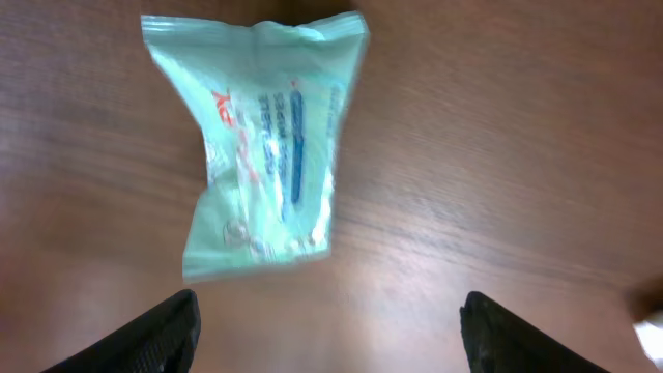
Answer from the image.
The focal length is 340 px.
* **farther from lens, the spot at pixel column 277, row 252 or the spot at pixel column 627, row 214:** the spot at pixel column 627, row 214
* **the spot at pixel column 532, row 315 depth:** 249 mm
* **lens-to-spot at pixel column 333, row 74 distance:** 126 mm
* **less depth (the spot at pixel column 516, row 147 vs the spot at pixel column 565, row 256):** the spot at pixel column 516, row 147
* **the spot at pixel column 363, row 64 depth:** 158 mm
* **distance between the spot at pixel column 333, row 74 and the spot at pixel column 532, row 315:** 239 mm
